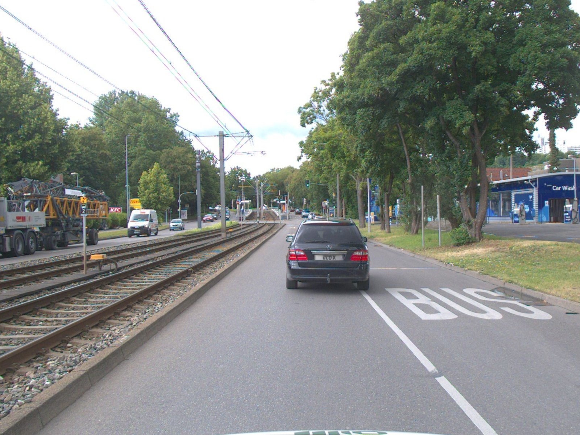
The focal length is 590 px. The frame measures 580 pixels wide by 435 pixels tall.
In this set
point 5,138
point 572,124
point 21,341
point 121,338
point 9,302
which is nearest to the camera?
point 121,338

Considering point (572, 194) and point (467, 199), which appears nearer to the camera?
point (467, 199)

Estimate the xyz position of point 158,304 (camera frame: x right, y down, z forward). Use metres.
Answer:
(-2.17, 1.37, 9.74)

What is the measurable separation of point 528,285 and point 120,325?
8.22 m

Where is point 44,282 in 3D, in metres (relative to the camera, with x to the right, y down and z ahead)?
(-5.89, 1.49, 14.29)

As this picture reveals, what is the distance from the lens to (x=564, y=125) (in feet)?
72.3

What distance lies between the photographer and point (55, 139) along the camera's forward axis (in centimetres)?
3654

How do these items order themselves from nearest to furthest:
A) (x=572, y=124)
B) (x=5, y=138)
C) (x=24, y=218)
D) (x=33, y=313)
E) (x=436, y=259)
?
(x=33, y=313) → (x=436, y=259) → (x=572, y=124) → (x=24, y=218) → (x=5, y=138)

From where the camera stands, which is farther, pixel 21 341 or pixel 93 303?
pixel 93 303

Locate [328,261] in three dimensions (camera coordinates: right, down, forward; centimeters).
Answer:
(77, 82, 1144)

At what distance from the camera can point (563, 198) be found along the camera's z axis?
54.8 meters

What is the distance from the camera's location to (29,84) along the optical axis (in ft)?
115

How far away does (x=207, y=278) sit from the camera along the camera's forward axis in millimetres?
13935

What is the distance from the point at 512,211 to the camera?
57.0m

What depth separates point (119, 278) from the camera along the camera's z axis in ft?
46.6

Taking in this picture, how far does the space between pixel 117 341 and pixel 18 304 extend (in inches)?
182

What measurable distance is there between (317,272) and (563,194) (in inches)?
1889

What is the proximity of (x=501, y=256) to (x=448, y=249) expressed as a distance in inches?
170

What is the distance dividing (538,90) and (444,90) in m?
3.54

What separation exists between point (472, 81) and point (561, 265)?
9.24 meters

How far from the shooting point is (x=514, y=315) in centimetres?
933

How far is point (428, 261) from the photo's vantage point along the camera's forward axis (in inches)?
812

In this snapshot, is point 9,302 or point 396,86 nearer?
point 9,302
